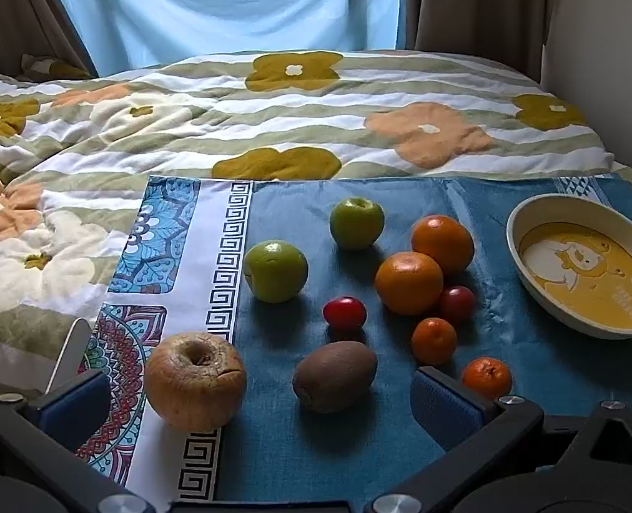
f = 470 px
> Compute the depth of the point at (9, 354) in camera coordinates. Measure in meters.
0.59
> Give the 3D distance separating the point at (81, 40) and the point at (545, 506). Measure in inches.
74
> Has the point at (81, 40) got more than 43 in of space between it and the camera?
Yep.
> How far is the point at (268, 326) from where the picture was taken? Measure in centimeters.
39
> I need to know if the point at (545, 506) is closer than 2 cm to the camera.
Nope.
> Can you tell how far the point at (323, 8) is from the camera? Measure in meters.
1.54
